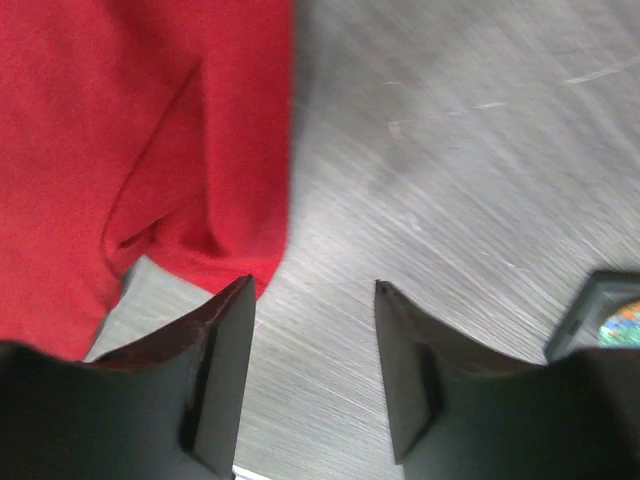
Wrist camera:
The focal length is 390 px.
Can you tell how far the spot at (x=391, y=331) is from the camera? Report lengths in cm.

10.8 centimeters

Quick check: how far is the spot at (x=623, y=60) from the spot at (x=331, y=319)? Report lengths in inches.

7.1 inches

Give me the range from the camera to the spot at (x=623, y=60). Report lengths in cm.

14.5 centimeters

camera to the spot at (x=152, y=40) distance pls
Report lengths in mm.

139 millimeters

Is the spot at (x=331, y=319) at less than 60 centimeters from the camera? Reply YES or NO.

YES

